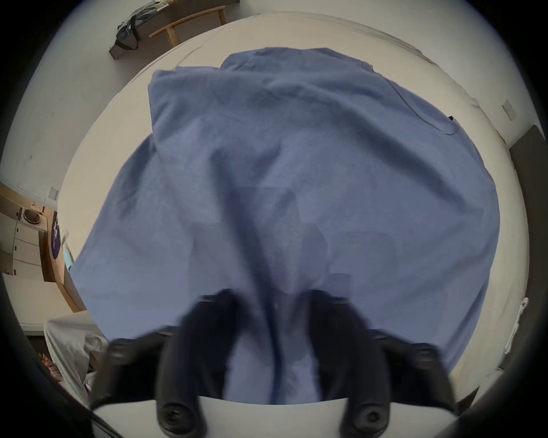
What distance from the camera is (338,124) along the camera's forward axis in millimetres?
147

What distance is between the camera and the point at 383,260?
129mm

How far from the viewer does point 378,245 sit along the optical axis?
132 mm

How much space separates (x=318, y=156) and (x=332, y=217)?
0.190 feet

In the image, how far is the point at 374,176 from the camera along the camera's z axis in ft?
0.440

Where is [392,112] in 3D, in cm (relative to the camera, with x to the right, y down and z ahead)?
(15.1, -13.8, 14.2)

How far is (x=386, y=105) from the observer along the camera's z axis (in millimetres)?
143

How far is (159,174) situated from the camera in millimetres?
164

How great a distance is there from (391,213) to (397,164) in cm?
5.5

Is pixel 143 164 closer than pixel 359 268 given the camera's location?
No

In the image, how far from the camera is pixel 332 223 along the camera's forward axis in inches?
5.36

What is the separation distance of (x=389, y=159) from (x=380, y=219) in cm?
6.8

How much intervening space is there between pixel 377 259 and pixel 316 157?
11.1 centimetres

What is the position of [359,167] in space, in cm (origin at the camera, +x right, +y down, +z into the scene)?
(8.1, -5.0, 13.6)

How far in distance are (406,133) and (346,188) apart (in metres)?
0.121

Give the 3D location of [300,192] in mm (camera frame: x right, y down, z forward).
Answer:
(23, -24, 139)

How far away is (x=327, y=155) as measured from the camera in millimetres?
139

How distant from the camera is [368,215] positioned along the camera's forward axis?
0.448 ft

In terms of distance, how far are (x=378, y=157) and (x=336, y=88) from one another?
4.05 inches

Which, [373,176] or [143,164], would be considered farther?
[143,164]
